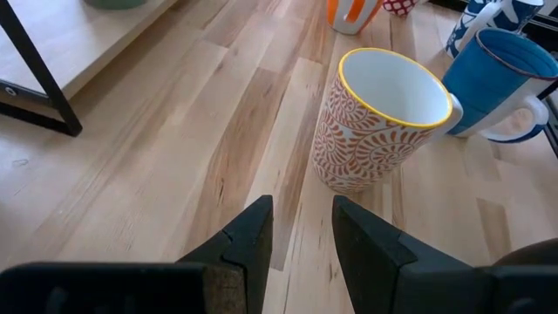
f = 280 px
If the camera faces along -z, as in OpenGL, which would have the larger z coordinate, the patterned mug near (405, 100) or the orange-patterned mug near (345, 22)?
The patterned mug
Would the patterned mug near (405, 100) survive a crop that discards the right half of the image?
No
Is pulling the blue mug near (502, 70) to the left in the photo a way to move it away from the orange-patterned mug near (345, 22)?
No
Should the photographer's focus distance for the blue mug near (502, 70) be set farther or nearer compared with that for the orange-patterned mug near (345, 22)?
Nearer
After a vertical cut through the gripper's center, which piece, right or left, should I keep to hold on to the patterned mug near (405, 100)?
Right
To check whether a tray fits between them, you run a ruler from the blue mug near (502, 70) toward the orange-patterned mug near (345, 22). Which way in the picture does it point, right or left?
Left
